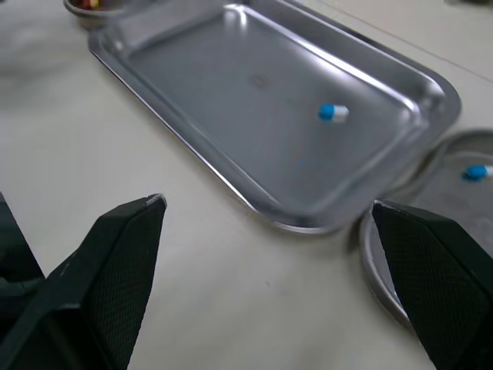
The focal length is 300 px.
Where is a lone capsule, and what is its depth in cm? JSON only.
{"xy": [333, 112], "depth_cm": 25.5}
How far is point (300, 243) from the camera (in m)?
0.193
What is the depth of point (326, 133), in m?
0.248
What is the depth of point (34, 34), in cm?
33.4
